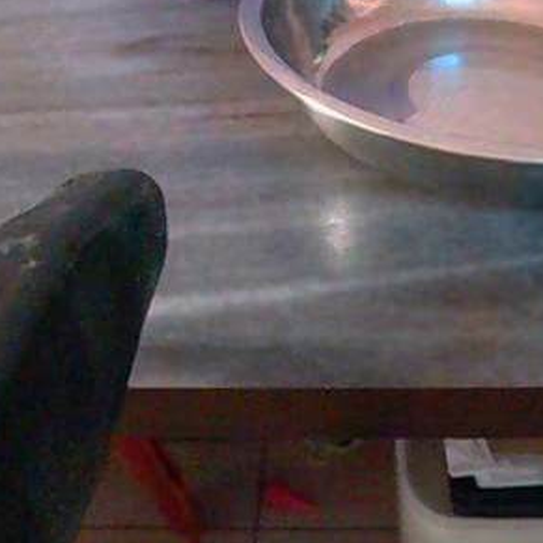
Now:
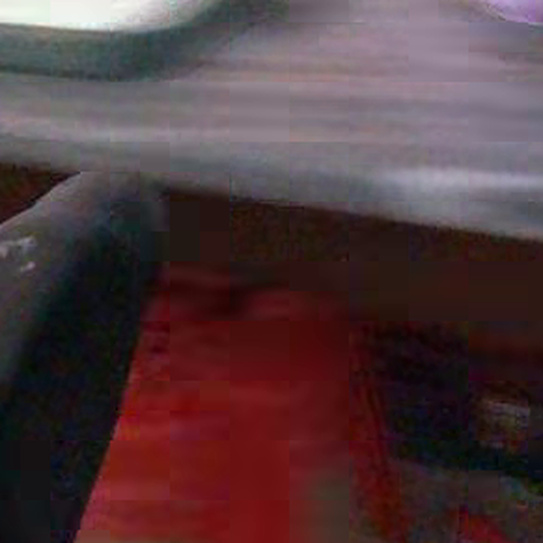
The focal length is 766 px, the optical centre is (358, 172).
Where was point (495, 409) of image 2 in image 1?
hidden
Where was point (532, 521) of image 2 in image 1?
[343, 483]
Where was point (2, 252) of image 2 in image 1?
on the gripper
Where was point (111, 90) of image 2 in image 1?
out of view
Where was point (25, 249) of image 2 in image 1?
on the gripper
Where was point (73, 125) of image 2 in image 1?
out of view
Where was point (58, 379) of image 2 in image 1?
on the gripper
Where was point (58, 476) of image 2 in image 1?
on the gripper
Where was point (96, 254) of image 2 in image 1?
on the gripper
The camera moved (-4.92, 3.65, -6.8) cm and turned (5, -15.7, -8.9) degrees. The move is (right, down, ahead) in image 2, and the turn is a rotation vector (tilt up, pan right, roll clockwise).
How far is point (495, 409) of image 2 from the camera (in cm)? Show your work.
Match in image 1: hidden, so can't triangulate
Depth by eye ≈ 87.9 cm
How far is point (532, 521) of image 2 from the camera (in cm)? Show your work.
Match in image 1: (343, 483)
Lens distortion: small
With the camera's turn undone = (343, 483) rotated by (-5, 15.7, 8.9) degrees = (503, 583)
Shift in y = 583 - 521 = 62 px
Pixels from centre = 583 - 172 = 411 px
Depth = (focal length * move down - pixels from centre * move ahead) / shift = (766 * 3.65 - 411 * (-6.8)) / 62 = (2795.9 - (-2794.8)) / 62 = 5590.7 / 62 = 90.2 cm
